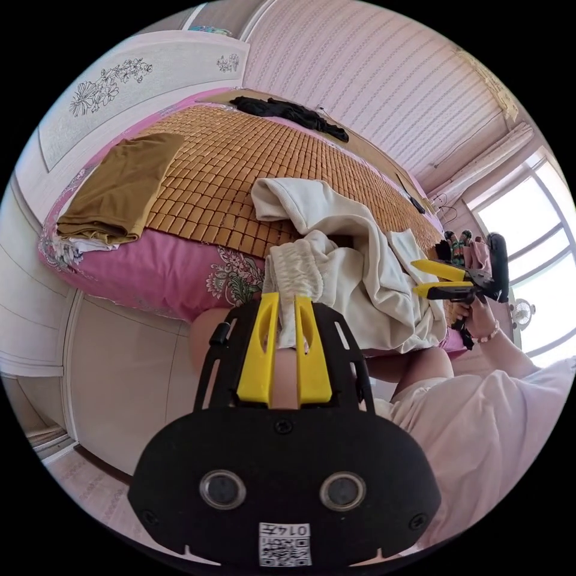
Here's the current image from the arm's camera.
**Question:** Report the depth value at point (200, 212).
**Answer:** Close to 320 mm.

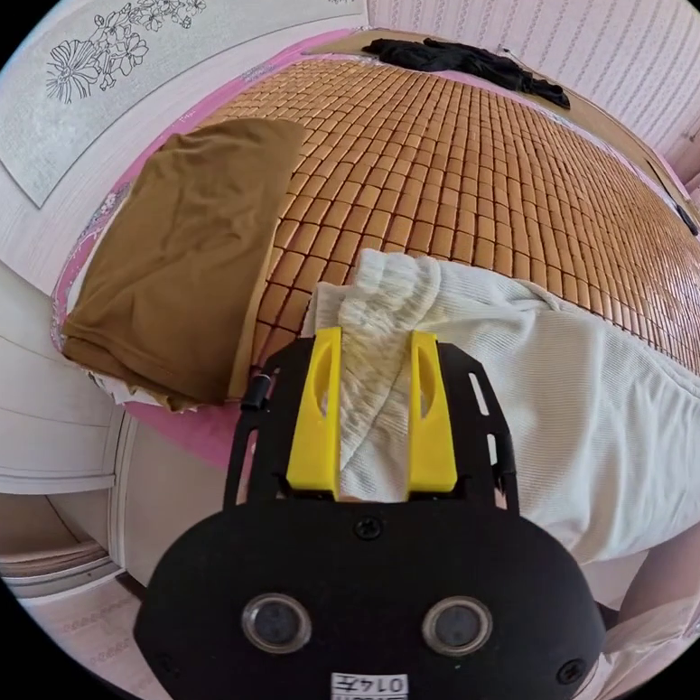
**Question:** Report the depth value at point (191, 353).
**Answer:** Close to 202 mm.

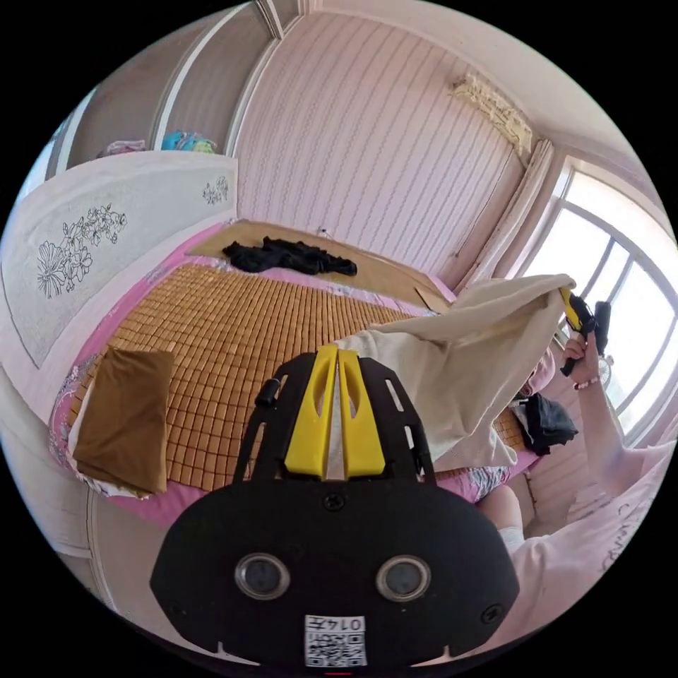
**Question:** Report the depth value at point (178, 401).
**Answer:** Close to 403 mm.

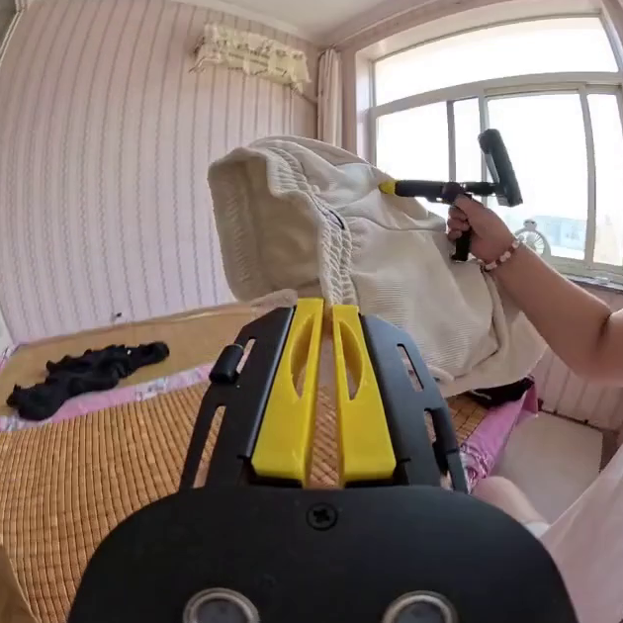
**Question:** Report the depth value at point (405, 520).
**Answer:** Close to 46 mm.

